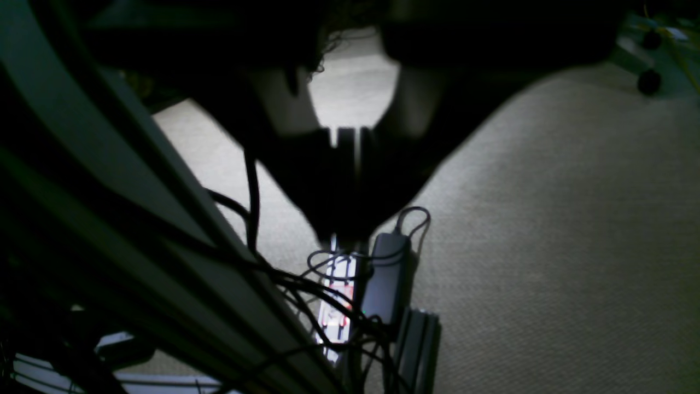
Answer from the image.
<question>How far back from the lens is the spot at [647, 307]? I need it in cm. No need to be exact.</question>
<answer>51</answer>
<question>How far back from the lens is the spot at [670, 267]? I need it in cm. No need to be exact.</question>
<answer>54</answer>
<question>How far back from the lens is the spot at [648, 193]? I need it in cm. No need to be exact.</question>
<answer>67</answer>
